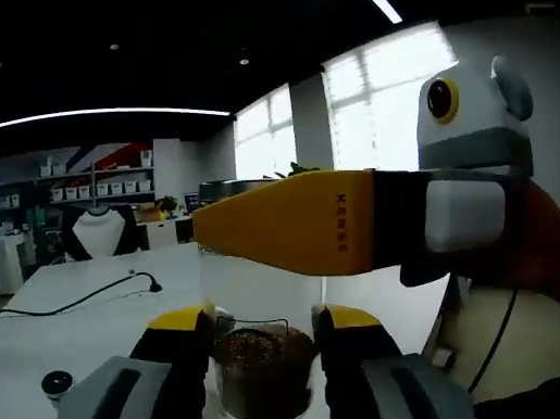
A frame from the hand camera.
Input: Length of the straight line joining the seasoning bottle at (261,372) and point (161,212)? Give it in m. Format: JSON
Output: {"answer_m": 3.09}
Input: Taking 7 metres as the threshold, is point (299,150) beyond it from the camera? Format: JSON
Output: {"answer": false}
Input: Compared to the seasoning bottle at (261,372), how much farther from the lens is point (351,149)? Give it in m. Format: JSON
Output: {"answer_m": 2.44}
Input: Can you tell how far point (306,116) is from the camera? Give it in m. Format: JSON
Output: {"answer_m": 2.89}
